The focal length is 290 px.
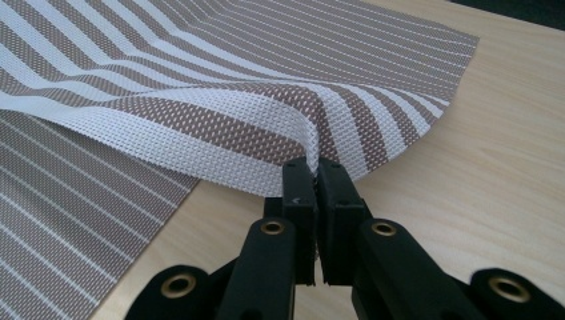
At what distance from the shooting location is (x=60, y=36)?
25.1 cm

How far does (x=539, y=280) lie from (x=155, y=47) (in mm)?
332

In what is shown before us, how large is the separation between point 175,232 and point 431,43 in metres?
0.27

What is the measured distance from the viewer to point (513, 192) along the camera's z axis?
0.599 feet

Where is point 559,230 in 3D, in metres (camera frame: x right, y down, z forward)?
(0.163, 0.041, 0.169)

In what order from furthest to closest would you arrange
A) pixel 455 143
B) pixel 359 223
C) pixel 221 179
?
pixel 455 143
pixel 221 179
pixel 359 223

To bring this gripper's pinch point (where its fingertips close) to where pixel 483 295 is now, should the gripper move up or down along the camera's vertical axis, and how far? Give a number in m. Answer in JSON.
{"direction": "down", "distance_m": 0.019}

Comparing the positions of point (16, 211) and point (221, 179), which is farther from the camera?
point (16, 211)

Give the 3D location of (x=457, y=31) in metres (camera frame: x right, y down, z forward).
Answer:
(0.165, -0.121, 0.270)

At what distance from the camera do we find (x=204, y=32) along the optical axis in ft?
0.93

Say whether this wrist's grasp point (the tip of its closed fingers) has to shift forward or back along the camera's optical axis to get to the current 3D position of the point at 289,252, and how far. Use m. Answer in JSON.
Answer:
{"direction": "back", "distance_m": 0.052}

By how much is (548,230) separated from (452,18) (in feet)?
0.70

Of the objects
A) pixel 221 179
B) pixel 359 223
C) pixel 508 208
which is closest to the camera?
pixel 359 223

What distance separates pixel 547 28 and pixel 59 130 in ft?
1.41

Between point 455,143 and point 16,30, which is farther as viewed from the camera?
point 16,30

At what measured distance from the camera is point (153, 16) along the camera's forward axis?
280 millimetres

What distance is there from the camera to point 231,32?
0.922 feet

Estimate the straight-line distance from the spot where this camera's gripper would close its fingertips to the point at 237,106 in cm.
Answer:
5.0

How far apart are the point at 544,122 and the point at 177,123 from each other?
0.832 ft

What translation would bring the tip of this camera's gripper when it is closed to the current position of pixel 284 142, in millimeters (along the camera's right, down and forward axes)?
(-8, -15, 19)

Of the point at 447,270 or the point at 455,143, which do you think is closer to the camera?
the point at 447,270

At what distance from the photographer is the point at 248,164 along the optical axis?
0.14 meters

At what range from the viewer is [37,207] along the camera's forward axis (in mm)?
185

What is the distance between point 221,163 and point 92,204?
0.346 feet

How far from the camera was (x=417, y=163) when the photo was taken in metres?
0.20

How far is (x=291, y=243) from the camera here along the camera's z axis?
64 millimetres

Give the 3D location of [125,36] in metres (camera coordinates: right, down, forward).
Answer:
(-0.146, -0.115, 0.268)
